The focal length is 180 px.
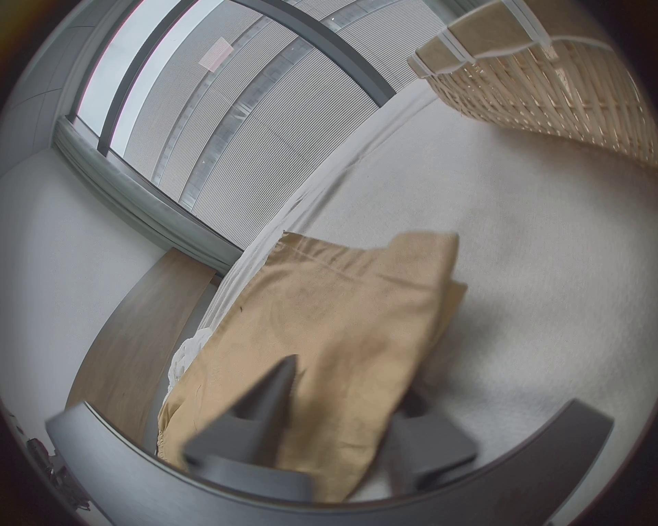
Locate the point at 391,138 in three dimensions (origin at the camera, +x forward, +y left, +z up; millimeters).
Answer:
(230, -98, 194)

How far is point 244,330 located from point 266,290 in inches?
1.67

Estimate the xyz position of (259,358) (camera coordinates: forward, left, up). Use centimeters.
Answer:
(10.2, 4.4, -6.1)

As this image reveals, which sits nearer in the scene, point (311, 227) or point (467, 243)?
point (467, 243)

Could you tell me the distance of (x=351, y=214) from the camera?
182 mm

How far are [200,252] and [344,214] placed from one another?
1264 mm

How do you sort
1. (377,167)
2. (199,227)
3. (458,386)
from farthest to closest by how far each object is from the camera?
(199,227)
(377,167)
(458,386)

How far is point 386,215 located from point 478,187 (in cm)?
6.9

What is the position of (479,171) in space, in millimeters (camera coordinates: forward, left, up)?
(78, -90, 55)

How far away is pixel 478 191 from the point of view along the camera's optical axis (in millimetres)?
74

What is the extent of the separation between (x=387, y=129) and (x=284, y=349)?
37.8 cm

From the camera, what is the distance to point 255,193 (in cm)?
109.5

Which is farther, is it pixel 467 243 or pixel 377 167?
pixel 377 167

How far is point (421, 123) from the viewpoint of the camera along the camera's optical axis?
183mm

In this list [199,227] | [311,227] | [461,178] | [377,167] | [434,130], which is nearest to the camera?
[461,178]

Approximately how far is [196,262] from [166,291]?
336 mm

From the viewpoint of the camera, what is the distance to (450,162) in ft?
0.340

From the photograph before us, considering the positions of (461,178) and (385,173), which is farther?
(385,173)

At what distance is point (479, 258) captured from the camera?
2.37 inches

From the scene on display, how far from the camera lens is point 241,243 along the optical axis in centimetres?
114.8

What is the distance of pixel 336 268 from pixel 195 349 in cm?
46.7

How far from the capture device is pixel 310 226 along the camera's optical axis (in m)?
0.265

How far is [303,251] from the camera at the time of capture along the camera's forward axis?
15.3 cm
